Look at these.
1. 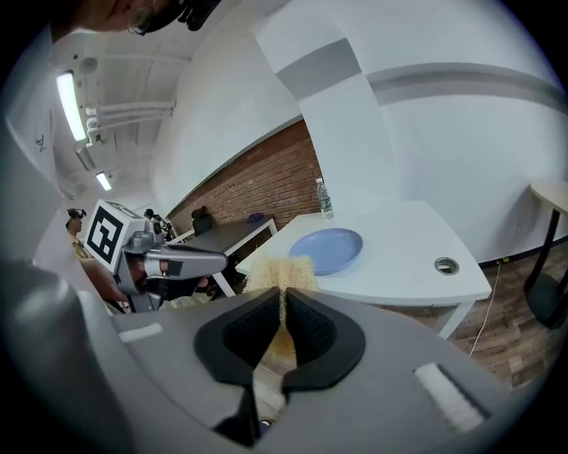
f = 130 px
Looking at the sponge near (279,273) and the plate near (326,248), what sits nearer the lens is the sponge.
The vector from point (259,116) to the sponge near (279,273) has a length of 114.6 cm.
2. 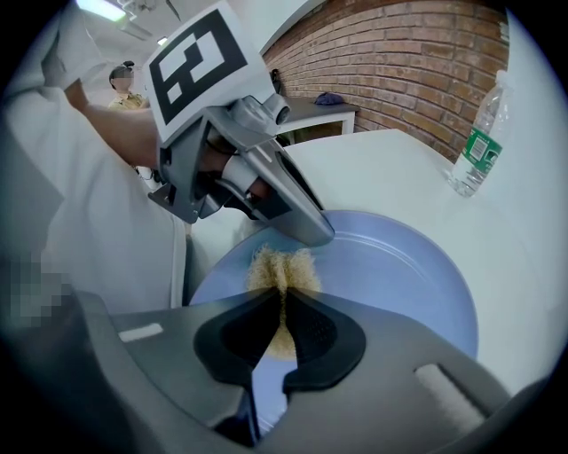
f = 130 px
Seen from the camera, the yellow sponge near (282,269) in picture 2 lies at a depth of 10.6 cm.
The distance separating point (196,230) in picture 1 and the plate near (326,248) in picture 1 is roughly 233.9 cm.
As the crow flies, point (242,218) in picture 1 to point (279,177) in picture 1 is 77.4 cm.
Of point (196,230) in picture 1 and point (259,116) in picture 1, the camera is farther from point (196,230) in picture 1.
